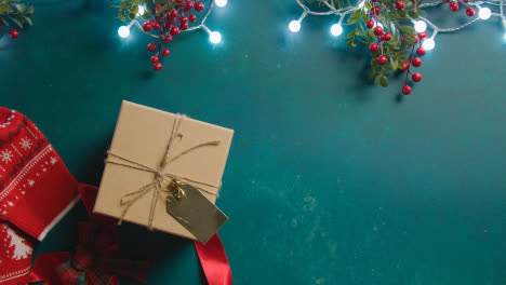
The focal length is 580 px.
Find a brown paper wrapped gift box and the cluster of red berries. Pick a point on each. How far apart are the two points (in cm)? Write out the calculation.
Brown paper wrapped gift box: at (150, 151), depth ≈ 59.6 cm
Cluster of red berries: at (413, 62), depth ≈ 68.1 cm
Offset in the image plane ≈ 31.0 cm
Depth offset = 68.1 - 59.6 = 8.5 cm
Distance = √(offset in the image plane² + depth offset²) = √(31.0² + 8.5²) = 32.1 cm
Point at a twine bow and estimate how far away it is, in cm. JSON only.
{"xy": [161, 174], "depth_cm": 59.4}
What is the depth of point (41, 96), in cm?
69.0
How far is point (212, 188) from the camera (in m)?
0.605
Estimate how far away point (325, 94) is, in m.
0.707
